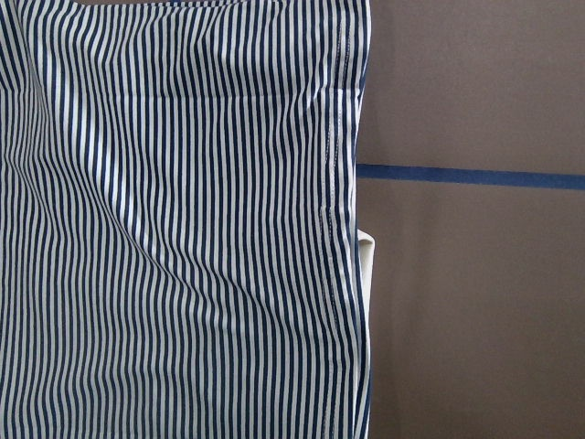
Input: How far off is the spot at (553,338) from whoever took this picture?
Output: about 0.282 meters
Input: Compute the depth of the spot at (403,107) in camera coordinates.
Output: about 0.300 meters
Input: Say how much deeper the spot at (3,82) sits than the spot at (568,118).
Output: about 0.055 meters
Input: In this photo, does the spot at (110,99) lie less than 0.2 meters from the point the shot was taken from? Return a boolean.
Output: false
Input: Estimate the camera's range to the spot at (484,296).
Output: about 0.289 meters
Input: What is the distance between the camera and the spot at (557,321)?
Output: about 0.282 meters
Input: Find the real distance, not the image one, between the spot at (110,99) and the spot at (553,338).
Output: about 0.363 meters
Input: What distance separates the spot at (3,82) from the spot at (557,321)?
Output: about 0.452 meters
